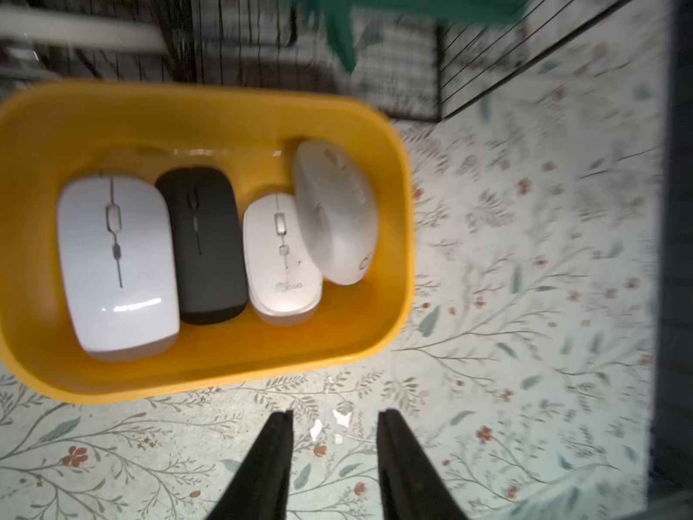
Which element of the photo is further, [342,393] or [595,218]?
[595,218]

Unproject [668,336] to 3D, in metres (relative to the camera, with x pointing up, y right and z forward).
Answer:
(-0.092, 0.414, 0.399)

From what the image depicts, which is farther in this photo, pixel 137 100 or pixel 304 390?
pixel 304 390

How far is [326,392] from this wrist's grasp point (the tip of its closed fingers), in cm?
17.3

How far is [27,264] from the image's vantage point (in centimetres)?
16.1

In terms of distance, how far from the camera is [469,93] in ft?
0.922

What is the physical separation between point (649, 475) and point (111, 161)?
2.234 feet

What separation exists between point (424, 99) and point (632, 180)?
0.938 feet

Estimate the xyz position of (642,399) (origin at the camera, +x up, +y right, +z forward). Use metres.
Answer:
(-0.166, 0.375, 0.393)

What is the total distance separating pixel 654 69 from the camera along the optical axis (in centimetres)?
35.3

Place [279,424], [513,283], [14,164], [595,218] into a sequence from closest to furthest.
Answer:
1. [279,424]
2. [14,164]
3. [513,283]
4. [595,218]

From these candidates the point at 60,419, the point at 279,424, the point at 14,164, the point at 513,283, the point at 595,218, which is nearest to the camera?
the point at 279,424

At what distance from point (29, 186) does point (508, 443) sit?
46.1 centimetres

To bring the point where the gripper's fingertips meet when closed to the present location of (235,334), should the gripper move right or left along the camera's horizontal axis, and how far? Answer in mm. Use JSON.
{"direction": "left", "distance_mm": 76}

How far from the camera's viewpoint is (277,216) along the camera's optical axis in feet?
0.715

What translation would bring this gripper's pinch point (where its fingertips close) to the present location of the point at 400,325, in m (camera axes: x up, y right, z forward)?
(0.008, 0.042, 0.106)

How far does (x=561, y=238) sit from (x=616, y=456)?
0.909ft

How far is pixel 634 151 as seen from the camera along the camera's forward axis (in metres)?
0.360

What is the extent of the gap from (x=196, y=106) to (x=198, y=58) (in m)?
0.069

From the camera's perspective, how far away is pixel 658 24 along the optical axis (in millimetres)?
350

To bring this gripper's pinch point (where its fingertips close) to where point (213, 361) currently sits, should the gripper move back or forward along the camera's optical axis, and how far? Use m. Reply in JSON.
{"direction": "forward", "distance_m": 0.087}

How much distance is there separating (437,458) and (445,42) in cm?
37.4

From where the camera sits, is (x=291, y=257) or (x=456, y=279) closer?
(x=291, y=257)

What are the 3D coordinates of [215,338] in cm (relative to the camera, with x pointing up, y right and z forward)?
(-5.3, -9.5, 20.5)

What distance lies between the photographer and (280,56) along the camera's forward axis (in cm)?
22.8

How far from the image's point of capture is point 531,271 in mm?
318

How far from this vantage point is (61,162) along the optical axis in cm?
17.9
